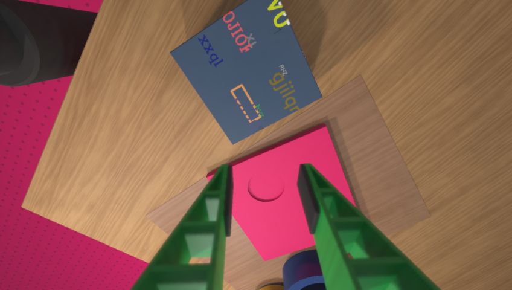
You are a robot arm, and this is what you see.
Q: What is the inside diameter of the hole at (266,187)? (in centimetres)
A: 5.4
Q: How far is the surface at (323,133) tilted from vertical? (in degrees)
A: 90
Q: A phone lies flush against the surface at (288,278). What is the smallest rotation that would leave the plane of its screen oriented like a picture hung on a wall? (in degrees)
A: 0
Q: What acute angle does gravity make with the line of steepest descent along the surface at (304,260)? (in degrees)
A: 0
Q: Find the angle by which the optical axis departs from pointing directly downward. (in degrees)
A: 26
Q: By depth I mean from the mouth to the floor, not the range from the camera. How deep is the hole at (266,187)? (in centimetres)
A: 0.3
